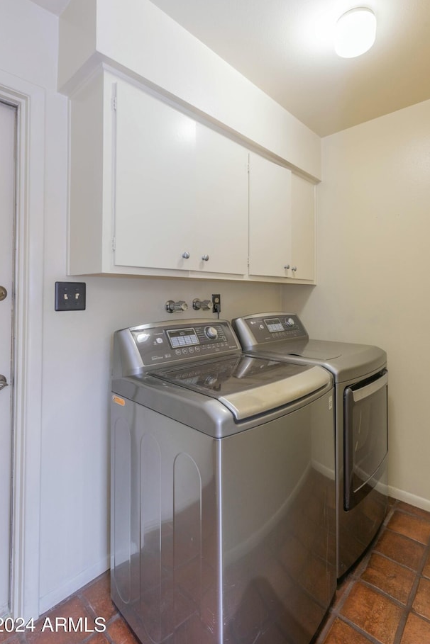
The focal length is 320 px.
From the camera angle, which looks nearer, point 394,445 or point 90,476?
point 90,476

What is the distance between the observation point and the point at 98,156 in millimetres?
1180

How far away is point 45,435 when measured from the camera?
4.37ft

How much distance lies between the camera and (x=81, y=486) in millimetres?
1442

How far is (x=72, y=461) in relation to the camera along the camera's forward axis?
1413mm

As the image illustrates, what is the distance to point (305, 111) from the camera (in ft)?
6.49

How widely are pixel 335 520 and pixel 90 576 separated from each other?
3.69ft

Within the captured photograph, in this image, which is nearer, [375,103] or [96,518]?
[96,518]

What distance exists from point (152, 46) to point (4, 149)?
0.71 metres

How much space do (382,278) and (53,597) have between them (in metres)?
2.40

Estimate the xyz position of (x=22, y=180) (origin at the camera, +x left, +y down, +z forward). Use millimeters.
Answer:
(755, -557, 1254)

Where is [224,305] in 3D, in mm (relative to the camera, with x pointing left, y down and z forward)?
(-63, -108, 2088)

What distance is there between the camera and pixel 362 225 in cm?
216

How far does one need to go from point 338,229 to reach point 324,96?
82cm

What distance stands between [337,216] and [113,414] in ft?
6.45

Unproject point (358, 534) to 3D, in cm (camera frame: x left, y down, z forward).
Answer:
(-69, 101, 154)

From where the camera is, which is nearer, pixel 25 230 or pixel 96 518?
pixel 25 230

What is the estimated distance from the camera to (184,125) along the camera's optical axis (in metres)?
1.40

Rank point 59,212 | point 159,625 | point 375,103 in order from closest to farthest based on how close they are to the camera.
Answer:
point 159,625 → point 59,212 → point 375,103

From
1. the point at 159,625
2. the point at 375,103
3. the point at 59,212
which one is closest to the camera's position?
the point at 159,625

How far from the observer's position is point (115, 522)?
1354 mm

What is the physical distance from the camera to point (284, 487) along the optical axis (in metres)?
1.04

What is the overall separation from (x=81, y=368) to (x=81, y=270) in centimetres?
43
